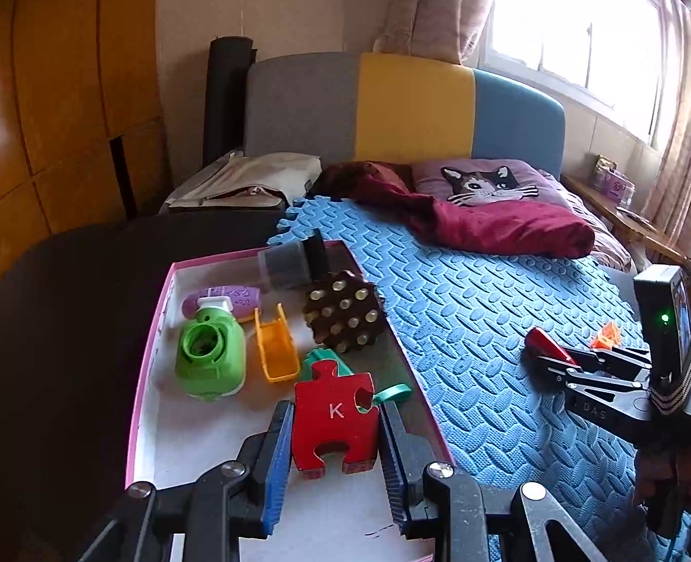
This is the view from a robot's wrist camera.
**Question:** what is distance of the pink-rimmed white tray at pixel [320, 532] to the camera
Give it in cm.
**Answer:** Roughly 13.6 cm.

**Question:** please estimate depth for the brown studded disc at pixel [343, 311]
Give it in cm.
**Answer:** Approximately 23.4 cm.

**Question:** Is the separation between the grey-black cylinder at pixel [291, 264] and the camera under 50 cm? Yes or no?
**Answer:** Yes

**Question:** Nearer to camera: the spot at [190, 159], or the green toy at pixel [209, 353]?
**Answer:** The green toy at pixel [209, 353], it seems.

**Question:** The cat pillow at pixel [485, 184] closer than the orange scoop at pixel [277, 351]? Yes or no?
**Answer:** No

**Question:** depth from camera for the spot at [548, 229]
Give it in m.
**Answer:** Estimated at 0.398 m.

